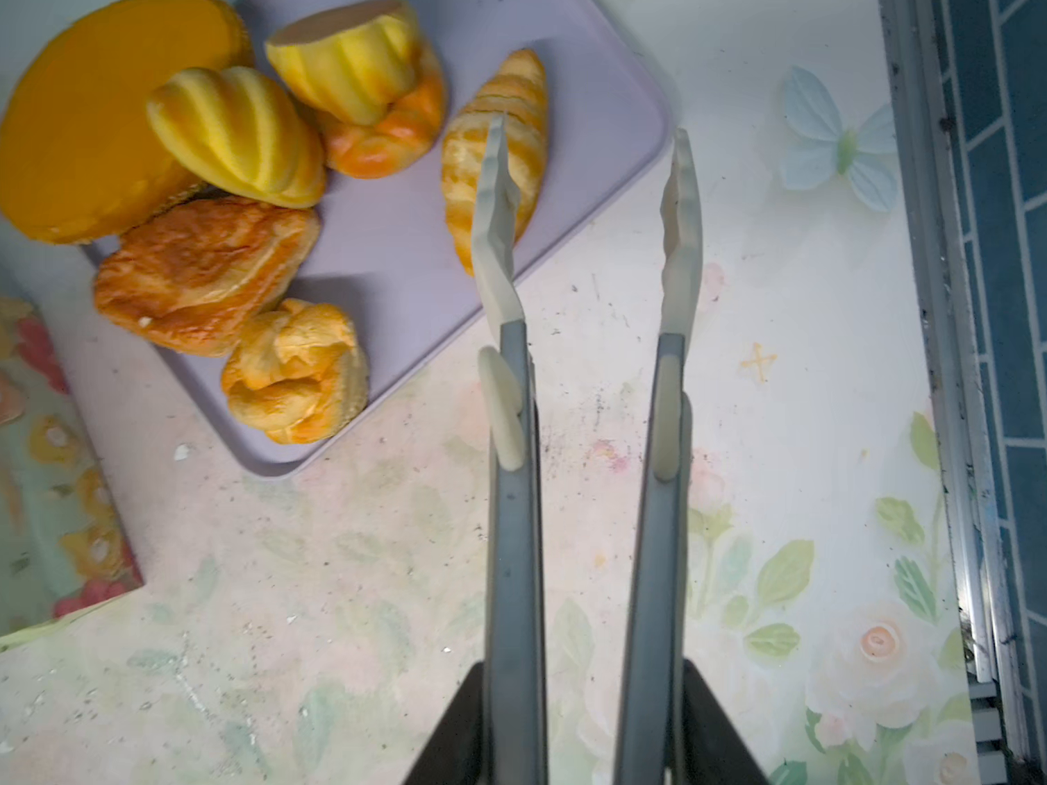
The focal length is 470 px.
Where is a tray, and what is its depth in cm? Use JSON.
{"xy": [381, 265], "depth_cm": 33.6}
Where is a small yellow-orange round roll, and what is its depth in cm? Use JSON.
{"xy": [224, 117], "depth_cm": 25.3}
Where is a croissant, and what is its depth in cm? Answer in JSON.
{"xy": [511, 94], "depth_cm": 30.0}
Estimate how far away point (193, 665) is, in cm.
33.8
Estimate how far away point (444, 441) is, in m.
0.337
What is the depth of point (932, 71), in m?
0.379
